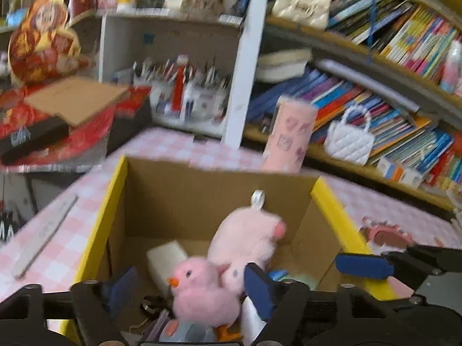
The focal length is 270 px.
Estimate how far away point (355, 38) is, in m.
0.476
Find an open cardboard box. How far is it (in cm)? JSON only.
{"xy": [212, 185], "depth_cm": 31.1}
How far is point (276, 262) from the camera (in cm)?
34.9
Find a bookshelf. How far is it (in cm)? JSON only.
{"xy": [389, 74], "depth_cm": 51.4}
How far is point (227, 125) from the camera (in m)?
0.627
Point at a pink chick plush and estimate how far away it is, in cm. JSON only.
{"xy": [202, 291], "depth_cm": 23.0}
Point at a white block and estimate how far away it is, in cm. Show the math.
Pixel: (165, 258)
Endpoints: (151, 276), (188, 257)
Span in pixels = sqrt((188 - 151)^2 + (276 - 257)^2) = 42 px
Real span: about 4.7 cm
Distance = focal length * real span / span in pixels = 270 * 4.7 / 42 = 30.2 cm
